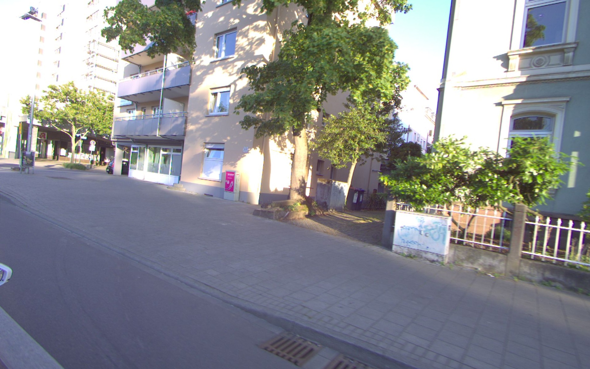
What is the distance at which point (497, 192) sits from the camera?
6126 mm

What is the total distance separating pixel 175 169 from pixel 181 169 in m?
1.40

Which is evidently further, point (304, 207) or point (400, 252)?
point (304, 207)

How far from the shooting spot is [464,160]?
6.06m

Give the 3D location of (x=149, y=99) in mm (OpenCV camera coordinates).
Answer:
(-10769, -6552, 22247)

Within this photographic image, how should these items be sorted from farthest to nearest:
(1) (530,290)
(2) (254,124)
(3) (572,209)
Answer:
(2) (254,124) > (3) (572,209) > (1) (530,290)

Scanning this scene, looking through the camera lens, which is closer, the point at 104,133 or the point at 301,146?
the point at 301,146

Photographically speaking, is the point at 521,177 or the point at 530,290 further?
the point at 521,177

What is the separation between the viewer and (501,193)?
6117 mm

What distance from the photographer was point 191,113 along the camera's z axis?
55.3ft

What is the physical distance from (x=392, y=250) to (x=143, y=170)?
70.0 feet

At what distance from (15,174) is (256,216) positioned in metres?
15.1

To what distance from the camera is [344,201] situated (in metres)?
13.3

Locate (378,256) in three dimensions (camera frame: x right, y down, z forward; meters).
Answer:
(1.77, 1.32, 6.51)

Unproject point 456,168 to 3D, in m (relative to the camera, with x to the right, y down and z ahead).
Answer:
(3.61, -0.52, 6.81)

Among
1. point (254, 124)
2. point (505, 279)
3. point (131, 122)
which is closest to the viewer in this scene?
point (505, 279)

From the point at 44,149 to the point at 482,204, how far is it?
67.3 m

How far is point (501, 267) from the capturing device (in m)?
6.05

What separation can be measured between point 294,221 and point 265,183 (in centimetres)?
518

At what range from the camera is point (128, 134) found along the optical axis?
21.2 metres

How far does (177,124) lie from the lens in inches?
686

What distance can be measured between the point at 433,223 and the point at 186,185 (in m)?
13.7

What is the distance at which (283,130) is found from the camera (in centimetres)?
961
